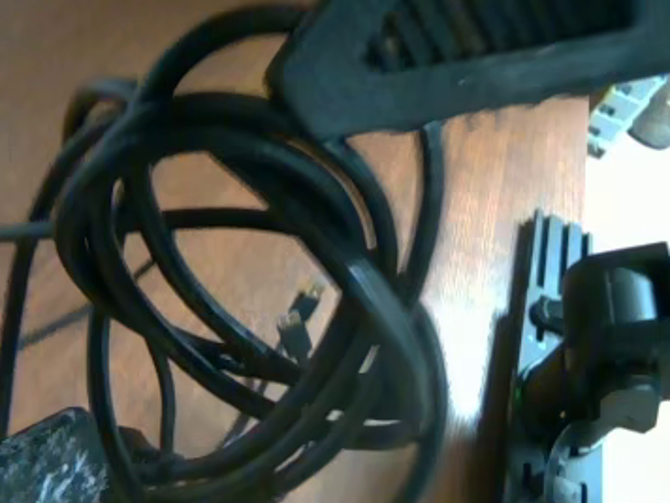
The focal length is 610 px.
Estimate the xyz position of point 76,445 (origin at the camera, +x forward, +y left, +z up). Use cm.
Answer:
(9.2, 3.6, -2.7)

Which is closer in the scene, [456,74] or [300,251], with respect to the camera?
[456,74]

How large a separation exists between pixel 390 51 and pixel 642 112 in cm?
242.4

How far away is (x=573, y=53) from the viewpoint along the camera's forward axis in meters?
0.101

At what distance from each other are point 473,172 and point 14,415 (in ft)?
1.372

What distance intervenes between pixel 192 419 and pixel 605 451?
0.286m

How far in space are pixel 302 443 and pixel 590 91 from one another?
0.315ft

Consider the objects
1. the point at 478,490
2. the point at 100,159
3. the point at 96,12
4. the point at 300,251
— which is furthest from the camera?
the point at 96,12

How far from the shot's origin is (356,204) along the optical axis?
0.119 m

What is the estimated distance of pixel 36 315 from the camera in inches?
16.06

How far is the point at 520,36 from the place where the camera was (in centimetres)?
10.2

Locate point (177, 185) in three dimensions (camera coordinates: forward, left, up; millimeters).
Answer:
(495, 121, 52)

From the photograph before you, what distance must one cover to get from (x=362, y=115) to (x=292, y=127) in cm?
1.2

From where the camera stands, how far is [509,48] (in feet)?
0.335

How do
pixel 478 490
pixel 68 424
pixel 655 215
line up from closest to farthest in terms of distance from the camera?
pixel 68 424 → pixel 478 490 → pixel 655 215

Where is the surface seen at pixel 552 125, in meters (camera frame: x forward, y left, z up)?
(0.668, -0.247, 0.143)

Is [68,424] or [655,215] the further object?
[655,215]

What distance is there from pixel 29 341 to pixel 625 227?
1.935 meters

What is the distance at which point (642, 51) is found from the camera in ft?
0.331

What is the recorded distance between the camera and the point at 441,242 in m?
0.523

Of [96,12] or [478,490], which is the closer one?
[478,490]

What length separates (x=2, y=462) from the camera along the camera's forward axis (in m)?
0.079

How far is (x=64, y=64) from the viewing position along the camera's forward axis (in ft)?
1.790
